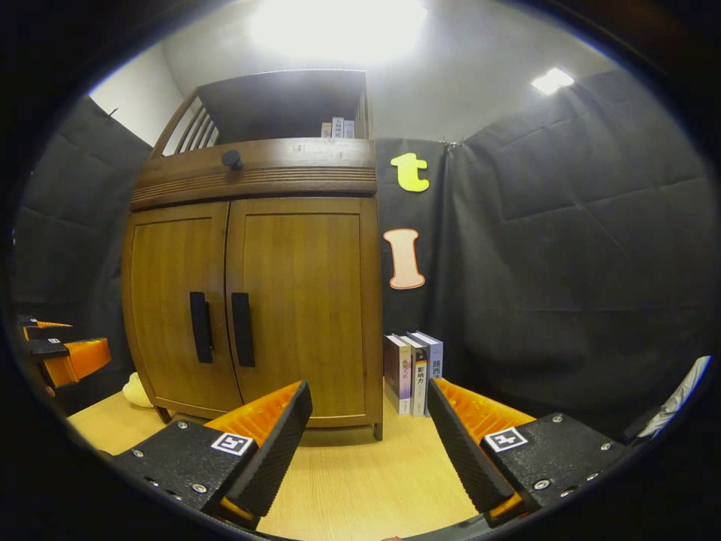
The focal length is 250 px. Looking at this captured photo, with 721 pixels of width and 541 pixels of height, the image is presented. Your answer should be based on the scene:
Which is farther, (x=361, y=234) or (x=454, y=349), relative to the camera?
(x=454, y=349)

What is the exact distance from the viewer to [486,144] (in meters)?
0.788

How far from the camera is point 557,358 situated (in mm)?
467

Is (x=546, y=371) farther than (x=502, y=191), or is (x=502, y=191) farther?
(x=502, y=191)

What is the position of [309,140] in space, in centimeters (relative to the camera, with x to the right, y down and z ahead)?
(-9.8, -28.2, 39.2)

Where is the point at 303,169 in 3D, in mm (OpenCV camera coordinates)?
(-101, -201, 381)

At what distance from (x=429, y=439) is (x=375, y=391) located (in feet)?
0.650

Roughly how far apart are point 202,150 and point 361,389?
1.992 ft

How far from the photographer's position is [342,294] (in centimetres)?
38.1

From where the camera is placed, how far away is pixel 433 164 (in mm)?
1046

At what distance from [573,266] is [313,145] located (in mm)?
716

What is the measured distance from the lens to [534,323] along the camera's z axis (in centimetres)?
56.1

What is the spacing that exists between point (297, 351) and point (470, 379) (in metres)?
0.702

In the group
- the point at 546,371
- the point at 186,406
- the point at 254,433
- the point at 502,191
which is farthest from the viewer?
the point at 502,191

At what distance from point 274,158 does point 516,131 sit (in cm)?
87.4

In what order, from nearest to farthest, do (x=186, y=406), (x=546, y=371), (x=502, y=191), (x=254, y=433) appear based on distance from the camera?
(x=254, y=433) → (x=186, y=406) → (x=546, y=371) → (x=502, y=191)

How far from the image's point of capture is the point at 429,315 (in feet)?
3.270

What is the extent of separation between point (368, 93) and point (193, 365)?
0.788 meters

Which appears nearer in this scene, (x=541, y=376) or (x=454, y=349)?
(x=541, y=376)

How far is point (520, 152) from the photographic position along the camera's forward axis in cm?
62.6

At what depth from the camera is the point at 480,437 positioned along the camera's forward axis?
0.221 feet

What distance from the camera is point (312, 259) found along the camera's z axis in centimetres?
37.6

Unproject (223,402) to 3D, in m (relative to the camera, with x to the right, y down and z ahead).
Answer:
(-0.269, 0.286, 0.346)
